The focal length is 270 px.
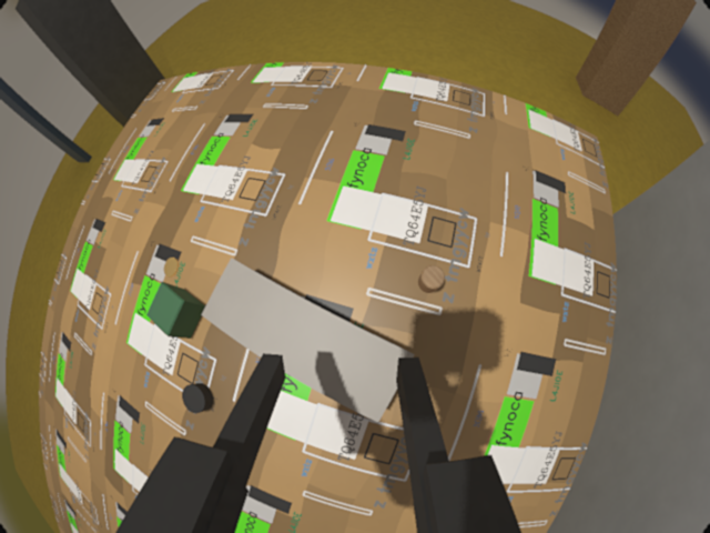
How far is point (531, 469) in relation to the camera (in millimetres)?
174

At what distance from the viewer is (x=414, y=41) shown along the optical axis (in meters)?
1.64

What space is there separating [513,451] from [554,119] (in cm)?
41.8

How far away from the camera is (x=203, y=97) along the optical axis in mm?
344

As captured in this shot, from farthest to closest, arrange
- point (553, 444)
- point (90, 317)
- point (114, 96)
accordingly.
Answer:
1. point (114, 96)
2. point (90, 317)
3. point (553, 444)

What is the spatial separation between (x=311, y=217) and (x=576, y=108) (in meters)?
2.41

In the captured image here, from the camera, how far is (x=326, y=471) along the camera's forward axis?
0.642 ft

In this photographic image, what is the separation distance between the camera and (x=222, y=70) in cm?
36.2

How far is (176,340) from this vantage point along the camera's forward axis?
239 millimetres

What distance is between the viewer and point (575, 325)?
0.681 ft

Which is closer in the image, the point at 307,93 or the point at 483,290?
the point at 483,290

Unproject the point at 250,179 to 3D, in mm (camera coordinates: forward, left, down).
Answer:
(281, 118, -98)

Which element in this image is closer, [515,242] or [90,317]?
[515,242]

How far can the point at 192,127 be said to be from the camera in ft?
1.06

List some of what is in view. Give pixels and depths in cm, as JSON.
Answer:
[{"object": "cube", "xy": [175, 311], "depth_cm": 20.7}, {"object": "block", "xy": [306, 340], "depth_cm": 18.6}, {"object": "coin", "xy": [171, 267], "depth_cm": 26.0}, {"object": "cap", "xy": [198, 398], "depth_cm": 20.6}, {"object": "cylinder", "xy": [430, 279], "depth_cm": 21.1}]

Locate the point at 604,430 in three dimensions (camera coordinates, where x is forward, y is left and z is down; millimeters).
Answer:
(272, -441, 290)

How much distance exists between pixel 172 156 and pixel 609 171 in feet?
7.44

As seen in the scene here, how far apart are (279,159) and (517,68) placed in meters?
2.37
